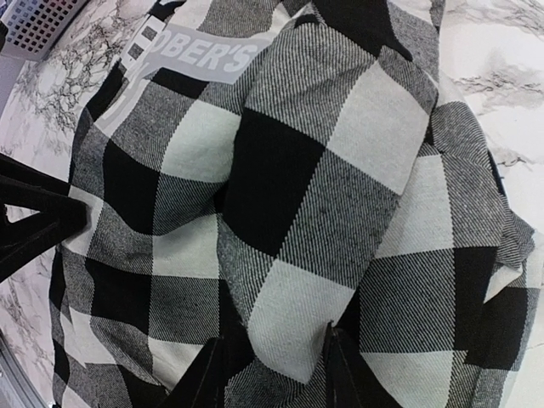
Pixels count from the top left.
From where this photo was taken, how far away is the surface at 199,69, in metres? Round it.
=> 0.12 metres.
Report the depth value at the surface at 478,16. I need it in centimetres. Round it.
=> 12 centimetres.
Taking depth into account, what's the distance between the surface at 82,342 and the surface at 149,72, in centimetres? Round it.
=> 16 centimetres.
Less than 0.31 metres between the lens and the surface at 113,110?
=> Yep.
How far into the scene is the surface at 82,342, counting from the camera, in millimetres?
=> 137 millimetres.
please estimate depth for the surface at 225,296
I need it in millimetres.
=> 145 millimetres.
